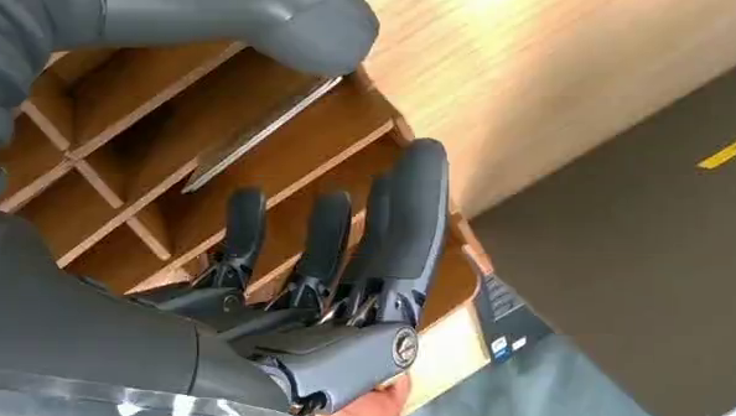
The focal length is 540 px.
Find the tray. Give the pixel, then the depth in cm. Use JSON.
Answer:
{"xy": [107, 105], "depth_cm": 18.8}

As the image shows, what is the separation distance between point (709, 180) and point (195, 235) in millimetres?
288

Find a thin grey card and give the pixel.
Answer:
(259, 130)

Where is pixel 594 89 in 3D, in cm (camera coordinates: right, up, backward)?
(16.3, 8.5, -38.7)

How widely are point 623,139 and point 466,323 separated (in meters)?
0.228

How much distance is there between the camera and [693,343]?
21.7 cm

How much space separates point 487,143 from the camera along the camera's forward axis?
0.377m

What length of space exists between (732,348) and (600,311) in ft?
0.201

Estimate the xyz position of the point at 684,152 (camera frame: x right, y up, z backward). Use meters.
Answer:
(0.210, 0.036, -0.354)

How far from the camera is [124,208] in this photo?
0.614 ft

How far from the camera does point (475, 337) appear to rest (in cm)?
56.0

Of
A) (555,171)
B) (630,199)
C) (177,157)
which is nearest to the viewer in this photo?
(177,157)

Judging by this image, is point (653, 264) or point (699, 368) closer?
point (699, 368)

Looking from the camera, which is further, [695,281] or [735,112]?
[735,112]

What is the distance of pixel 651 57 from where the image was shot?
0.389 meters

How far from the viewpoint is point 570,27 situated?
1.119 ft

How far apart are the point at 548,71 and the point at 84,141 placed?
0.943ft

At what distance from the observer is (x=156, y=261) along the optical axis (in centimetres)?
20.1

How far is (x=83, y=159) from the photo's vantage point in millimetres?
181
